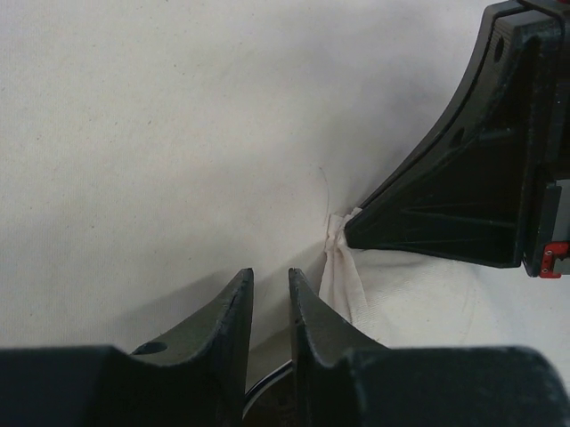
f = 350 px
Measured from the camera, pixel (291,119) is 7.3 inches away.
Pixel (402,169) sits 6.6 inches from the camera.
The distance from the camera to pixel (537,298) exceeds that to pixel (341,19) by 2.7 inches.
Measured point to point, pixel (359,225) and pixel (402,169) are 1.4 inches apart.
Looking through the camera, pixel (353,231) is about 7.3 inches away.
A string stretched from pixel (214,138) to pixel (341,19) would measure 4.3 inches.
Pixel (359,225) sits 7.2 inches from the camera.
